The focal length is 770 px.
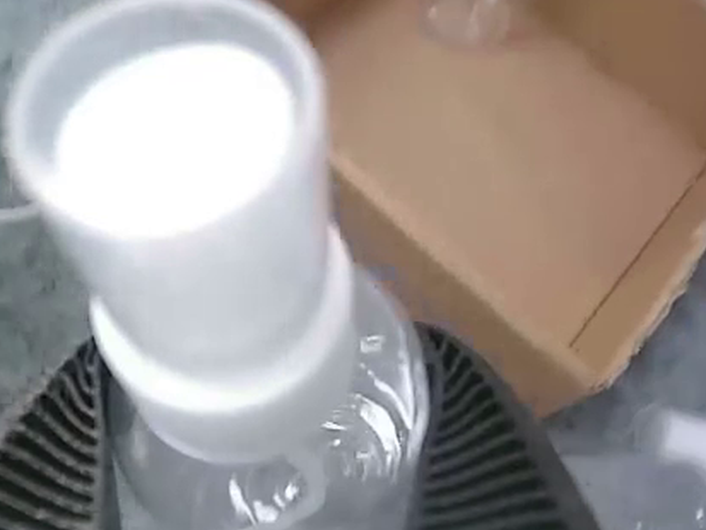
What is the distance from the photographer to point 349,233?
236 mm

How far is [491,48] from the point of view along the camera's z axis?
0.315 m

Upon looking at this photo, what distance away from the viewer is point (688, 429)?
0.832ft

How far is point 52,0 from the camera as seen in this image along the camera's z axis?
282 millimetres

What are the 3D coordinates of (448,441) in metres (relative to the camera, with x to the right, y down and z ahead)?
(0.012, 0.023, 0.105)

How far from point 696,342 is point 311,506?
20.4 cm

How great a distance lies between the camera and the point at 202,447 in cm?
10.0

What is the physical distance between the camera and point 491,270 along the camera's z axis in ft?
0.887

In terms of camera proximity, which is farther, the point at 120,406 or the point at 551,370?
the point at 551,370

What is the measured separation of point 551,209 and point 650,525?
4.17 inches

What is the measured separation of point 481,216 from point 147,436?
0.633ft

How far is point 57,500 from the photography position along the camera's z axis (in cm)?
9.1

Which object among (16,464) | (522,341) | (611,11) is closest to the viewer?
(16,464)

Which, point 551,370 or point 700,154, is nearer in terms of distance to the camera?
point 551,370

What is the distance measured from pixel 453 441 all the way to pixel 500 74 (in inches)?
9.17

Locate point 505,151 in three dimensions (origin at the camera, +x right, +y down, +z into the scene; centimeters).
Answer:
(5.7, -4.3, 29.5)

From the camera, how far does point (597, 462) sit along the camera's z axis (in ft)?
0.816

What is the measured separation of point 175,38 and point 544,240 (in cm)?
22.5

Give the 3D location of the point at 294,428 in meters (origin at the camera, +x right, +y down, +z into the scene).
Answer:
(-0.007, 0.021, 0.100)

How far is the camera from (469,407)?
110 millimetres

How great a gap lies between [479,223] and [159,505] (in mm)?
189

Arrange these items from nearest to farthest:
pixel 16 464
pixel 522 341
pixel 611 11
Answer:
1. pixel 16 464
2. pixel 522 341
3. pixel 611 11

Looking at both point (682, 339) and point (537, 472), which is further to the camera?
point (682, 339)
